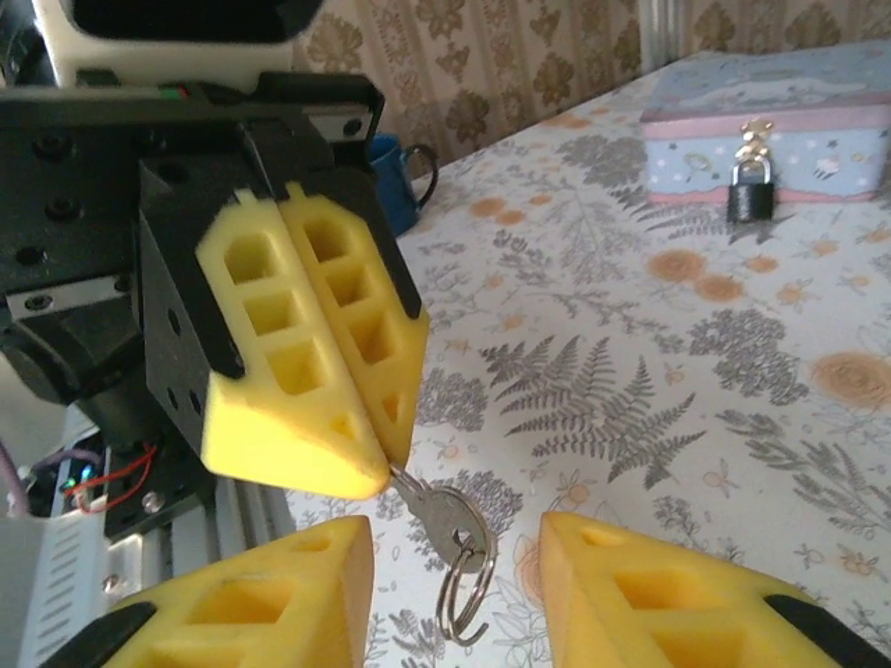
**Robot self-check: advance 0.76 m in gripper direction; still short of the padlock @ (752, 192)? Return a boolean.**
False

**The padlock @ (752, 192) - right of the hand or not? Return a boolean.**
True

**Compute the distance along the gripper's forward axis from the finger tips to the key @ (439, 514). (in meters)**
About 0.011 m

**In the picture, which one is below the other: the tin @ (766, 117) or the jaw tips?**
The jaw tips

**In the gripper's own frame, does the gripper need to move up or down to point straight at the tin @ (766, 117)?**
Up

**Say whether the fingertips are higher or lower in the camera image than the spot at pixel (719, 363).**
Lower

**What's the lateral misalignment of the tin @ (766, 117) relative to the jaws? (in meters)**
0.236 m right

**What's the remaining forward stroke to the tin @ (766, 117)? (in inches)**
About 14.1 in

